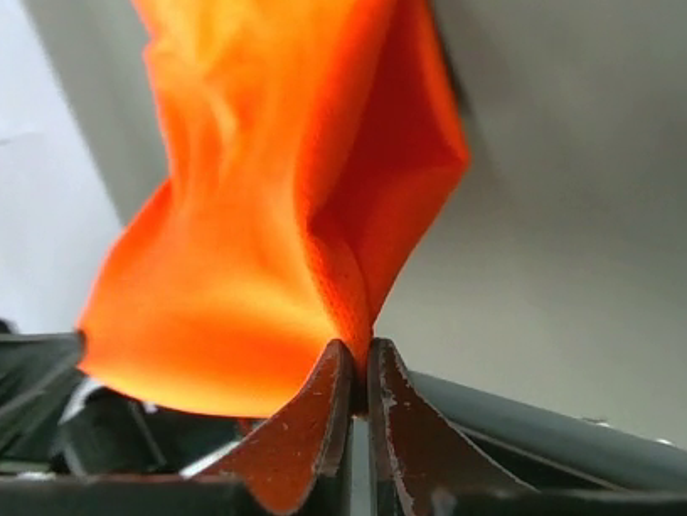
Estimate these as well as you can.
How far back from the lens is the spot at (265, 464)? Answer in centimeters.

That's 7.9 centimeters.

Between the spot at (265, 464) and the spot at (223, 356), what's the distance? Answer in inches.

It's about 5.2 inches.

